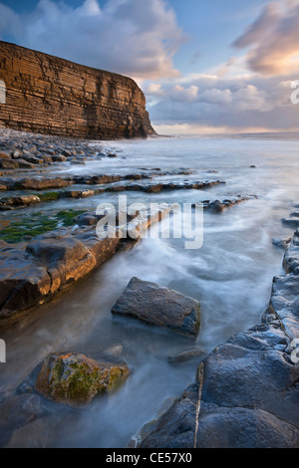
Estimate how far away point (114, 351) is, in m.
1.85
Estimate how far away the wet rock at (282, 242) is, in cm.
376.2
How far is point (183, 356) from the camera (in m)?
1.83
